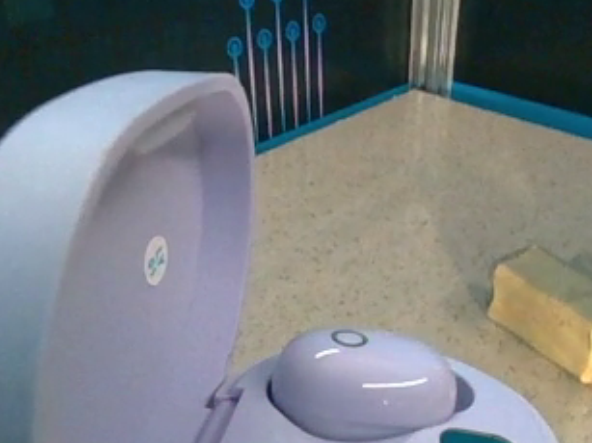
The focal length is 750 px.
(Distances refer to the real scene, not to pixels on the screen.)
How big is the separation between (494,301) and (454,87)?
48.7 cm

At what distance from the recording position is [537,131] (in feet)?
2.39

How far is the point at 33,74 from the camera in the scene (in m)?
0.55

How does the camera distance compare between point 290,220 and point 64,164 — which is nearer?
point 64,164

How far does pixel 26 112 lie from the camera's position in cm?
55.8

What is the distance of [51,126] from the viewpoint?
5.6cm

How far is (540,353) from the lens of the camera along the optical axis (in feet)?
1.38

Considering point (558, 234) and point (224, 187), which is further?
point (558, 234)

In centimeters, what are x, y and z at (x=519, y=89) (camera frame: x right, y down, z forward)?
(25.0, -14.7, 82.8)

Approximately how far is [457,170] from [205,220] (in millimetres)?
579

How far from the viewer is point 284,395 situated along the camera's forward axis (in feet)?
0.26

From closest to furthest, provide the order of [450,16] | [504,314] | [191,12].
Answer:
[504,314] < [191,12] < [450,16]

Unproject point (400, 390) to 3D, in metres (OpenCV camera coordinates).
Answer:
(0.011, 0.018, 0.077)

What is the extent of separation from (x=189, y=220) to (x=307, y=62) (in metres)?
0.69

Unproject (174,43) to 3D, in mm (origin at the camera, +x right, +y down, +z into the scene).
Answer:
(-98, -145, 633)

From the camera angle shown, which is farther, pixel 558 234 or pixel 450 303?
pixel 558 234

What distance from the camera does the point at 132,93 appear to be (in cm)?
6.3

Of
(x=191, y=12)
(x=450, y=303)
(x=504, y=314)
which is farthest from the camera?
(x=191, y=12)

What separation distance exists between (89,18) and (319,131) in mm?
244

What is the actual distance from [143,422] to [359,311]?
40.0cm

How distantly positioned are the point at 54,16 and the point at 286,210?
215 mm

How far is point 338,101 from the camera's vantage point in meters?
0.81

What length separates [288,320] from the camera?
1.526 ft
